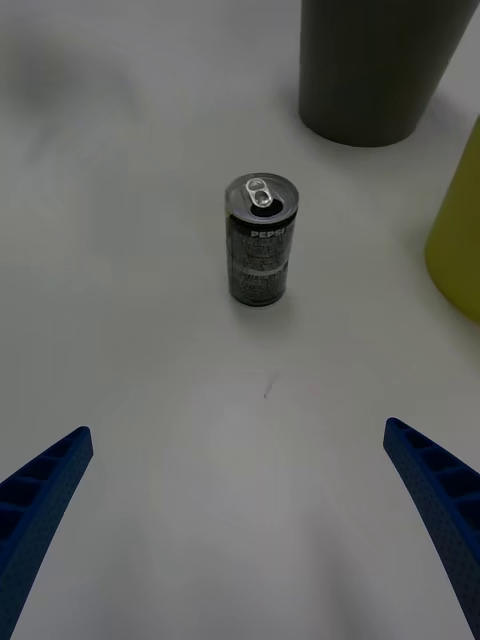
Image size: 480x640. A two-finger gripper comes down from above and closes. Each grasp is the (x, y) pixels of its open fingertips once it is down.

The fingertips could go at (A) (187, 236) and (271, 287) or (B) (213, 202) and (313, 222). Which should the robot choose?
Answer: B

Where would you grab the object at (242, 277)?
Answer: [[210, 221], [306, 233]]

